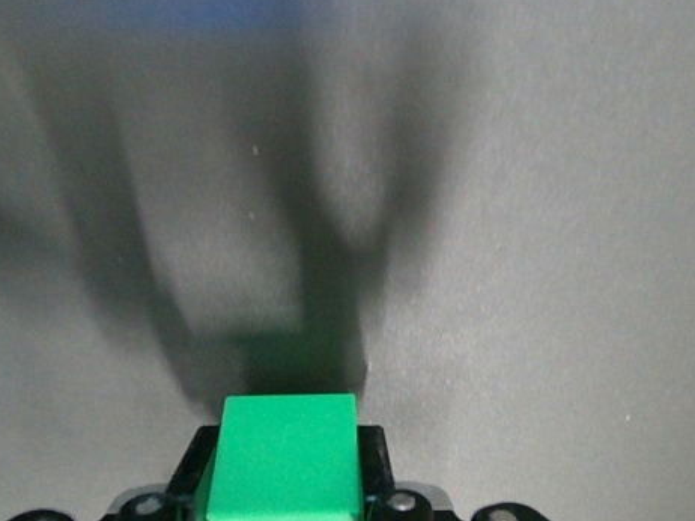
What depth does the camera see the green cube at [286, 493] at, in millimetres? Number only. 127
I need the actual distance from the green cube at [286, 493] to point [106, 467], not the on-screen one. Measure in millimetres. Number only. 81
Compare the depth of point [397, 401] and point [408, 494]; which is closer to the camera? point [408, 494]
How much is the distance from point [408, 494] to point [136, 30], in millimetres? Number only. 107
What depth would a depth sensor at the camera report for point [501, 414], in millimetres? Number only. 173
